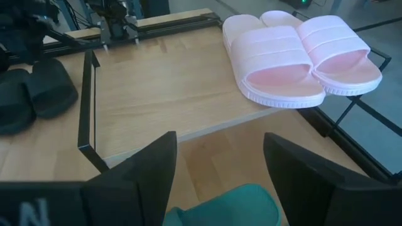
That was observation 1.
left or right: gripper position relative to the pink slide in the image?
left
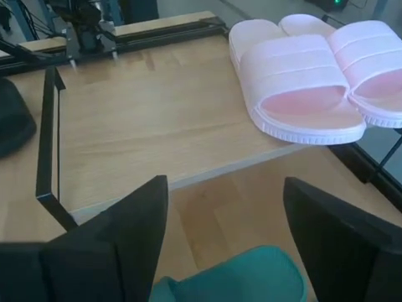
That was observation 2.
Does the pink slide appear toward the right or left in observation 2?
right
